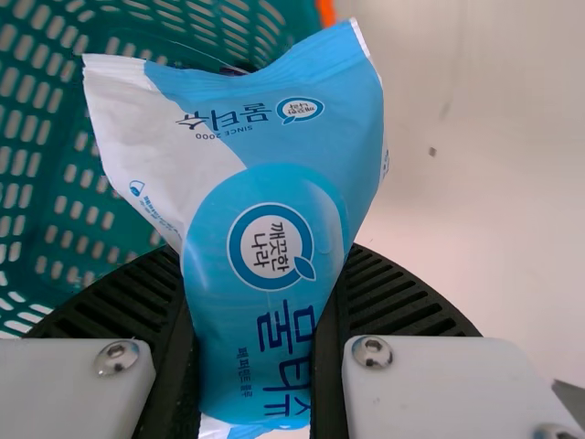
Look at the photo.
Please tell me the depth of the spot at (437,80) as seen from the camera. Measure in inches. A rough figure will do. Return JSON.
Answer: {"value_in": 11}
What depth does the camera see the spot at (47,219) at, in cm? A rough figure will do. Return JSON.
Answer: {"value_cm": 39}
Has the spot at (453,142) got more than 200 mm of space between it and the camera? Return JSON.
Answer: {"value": true}
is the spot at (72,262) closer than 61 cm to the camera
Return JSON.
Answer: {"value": true}
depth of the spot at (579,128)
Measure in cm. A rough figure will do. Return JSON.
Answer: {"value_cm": 30}
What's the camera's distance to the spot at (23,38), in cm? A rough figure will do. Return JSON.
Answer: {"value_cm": 30}
